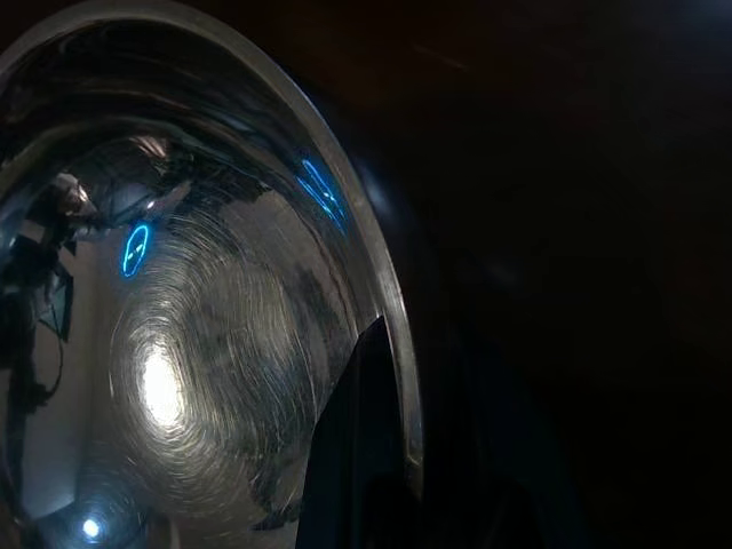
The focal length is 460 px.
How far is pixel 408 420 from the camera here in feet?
0.226

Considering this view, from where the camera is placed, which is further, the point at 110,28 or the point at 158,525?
the point at 158,525

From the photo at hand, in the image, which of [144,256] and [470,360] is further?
[144,256]

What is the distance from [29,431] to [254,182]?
0.377 feet

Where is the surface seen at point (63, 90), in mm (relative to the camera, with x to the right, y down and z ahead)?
(-77, -45, 117)

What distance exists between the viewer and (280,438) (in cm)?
12.0

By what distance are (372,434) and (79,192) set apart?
12.7cm

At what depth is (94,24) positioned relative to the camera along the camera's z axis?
3.60 inches

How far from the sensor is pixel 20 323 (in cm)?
15.1

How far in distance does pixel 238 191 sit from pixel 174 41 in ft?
0.141

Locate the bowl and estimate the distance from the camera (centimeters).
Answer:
(173, 343), 13.8 centimeters

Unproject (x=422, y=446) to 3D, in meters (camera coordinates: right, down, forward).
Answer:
(0.008, 0.026, 0.067)

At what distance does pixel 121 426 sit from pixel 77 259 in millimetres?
56

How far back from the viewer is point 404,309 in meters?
0.067

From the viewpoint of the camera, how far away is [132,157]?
13.4 centimetres

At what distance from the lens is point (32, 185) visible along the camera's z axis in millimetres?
141

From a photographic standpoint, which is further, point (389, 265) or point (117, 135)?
point (117, 135)

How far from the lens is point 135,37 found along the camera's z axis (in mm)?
92
